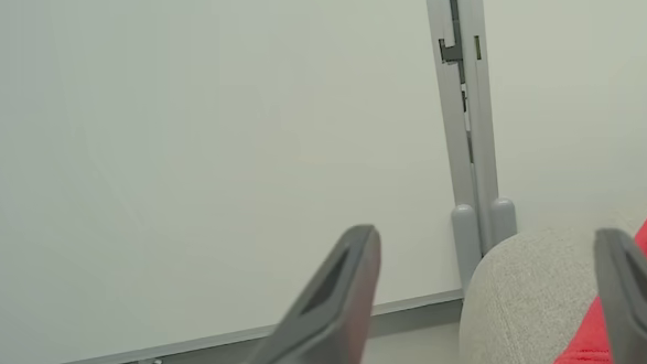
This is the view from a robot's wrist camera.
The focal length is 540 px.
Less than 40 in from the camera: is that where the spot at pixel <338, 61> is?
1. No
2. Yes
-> 2.
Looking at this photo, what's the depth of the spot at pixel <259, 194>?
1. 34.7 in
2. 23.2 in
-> 1.
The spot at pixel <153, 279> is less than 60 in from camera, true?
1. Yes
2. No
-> 1.
